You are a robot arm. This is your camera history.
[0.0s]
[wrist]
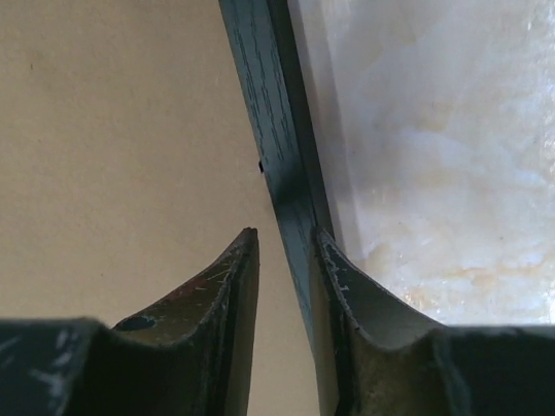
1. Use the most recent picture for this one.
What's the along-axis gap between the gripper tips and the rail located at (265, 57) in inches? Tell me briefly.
Approximately 1.4in.
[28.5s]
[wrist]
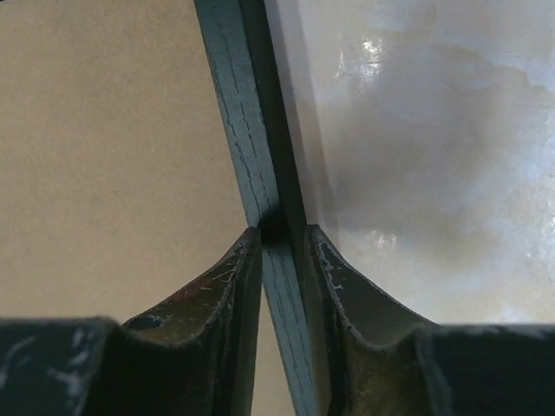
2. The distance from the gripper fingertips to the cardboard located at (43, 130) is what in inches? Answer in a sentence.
The gap is 4.6in.
